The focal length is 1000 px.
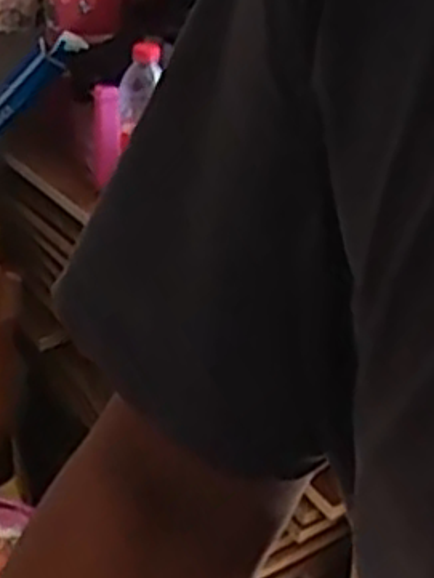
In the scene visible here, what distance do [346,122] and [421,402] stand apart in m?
0.075

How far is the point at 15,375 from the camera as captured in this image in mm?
1459

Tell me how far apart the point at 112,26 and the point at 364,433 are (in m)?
1.210

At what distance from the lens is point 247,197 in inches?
12.64

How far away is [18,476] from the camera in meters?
1.408

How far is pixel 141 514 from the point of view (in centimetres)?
41.2

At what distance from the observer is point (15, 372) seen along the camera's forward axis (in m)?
1.457

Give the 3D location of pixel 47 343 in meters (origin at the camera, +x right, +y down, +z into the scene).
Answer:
(-0.244, 0.076, 1.458)

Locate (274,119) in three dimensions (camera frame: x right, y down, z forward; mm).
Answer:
(18, -52, 302)

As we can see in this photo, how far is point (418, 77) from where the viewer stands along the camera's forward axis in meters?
0.245

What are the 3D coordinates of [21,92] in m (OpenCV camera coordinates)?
(-0.274, -0.275, 1.375)

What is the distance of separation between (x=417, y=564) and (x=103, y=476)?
0.166m

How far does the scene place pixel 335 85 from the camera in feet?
0.872

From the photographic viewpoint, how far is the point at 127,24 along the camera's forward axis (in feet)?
4.601

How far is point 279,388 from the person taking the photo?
14.73 inches

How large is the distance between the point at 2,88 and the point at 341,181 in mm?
1193

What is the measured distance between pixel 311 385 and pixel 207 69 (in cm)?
11.8

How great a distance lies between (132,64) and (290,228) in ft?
2.976
